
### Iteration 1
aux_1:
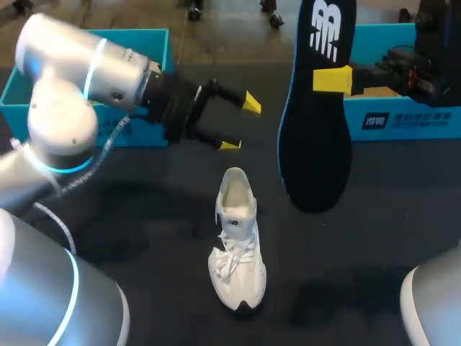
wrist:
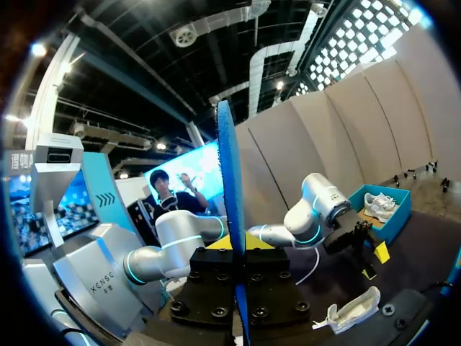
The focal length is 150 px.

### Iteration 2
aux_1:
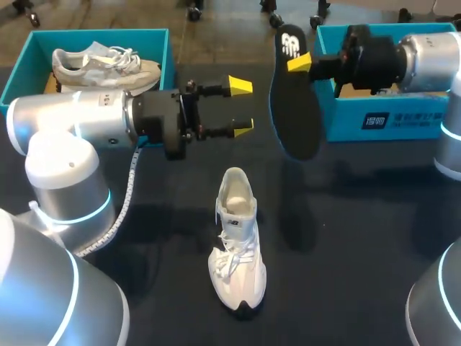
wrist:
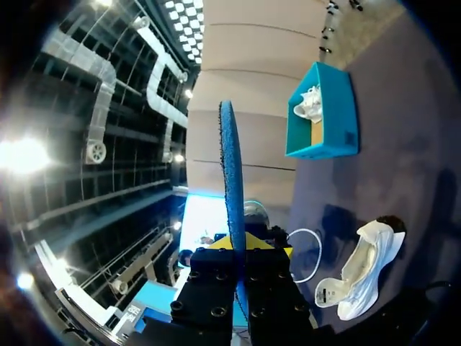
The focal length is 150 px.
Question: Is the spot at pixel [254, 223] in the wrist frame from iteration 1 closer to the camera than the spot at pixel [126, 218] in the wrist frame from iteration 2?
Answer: yes

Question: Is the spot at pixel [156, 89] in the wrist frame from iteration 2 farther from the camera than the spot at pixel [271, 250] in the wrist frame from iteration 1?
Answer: yes

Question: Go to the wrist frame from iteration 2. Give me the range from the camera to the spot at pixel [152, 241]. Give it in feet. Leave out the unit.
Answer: 15.1

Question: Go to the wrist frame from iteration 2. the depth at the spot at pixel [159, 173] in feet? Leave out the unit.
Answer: 17.5

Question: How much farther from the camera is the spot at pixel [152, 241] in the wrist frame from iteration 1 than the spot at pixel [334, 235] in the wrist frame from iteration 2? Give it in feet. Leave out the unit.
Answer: 5.7

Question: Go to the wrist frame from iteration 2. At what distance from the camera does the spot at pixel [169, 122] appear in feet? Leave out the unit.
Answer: 15.7

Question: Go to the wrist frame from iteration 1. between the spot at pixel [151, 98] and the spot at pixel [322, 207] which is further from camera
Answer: spot at pixel [151, 98]

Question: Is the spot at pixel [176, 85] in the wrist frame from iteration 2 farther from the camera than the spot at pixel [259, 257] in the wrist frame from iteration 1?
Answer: yes

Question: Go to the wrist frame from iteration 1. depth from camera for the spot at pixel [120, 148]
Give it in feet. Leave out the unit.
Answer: 14.8

